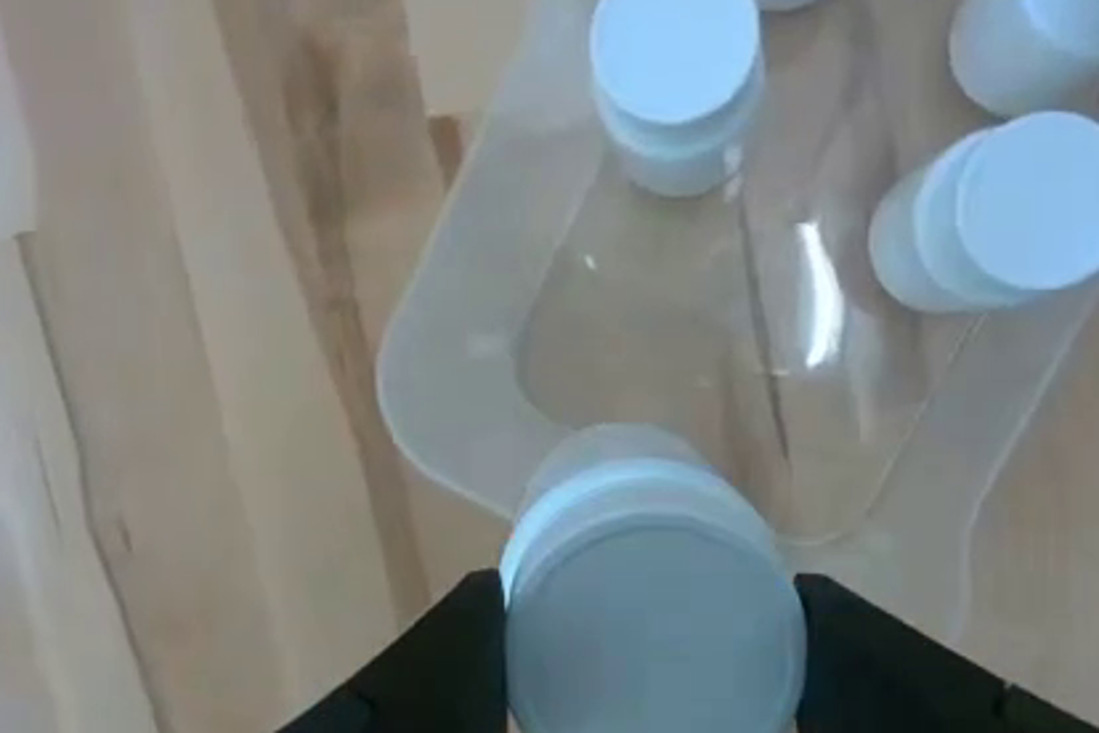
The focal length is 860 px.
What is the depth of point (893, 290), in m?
0.243
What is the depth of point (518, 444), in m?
0.271
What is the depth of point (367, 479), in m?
0.278
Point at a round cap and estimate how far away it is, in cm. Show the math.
Pixel: (1049, 197)
Endpoints: (1047, 112), (1047, 290)
Size in the image = 290 - 112 = 178 px
True size ≈ 3.5 cm
Distance = focal length * true size / size in the image = 860 * 3.5 / 178 = 16.9 cm
